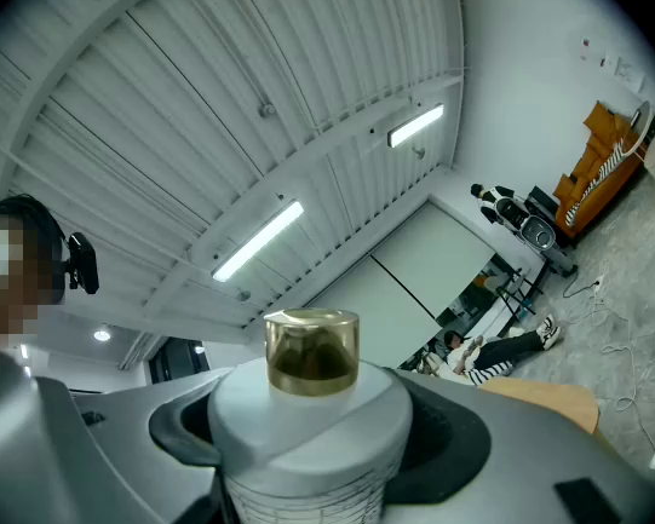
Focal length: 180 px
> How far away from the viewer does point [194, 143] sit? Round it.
1.1 m
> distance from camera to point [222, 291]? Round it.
2.3 m
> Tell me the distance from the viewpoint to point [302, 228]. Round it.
2.5 m
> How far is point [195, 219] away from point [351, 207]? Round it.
2.1 m
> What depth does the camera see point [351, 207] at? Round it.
2.8 m
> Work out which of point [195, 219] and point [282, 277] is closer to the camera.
point [195, 219]
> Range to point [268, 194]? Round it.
1.7 m
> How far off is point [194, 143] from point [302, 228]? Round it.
1.6 m
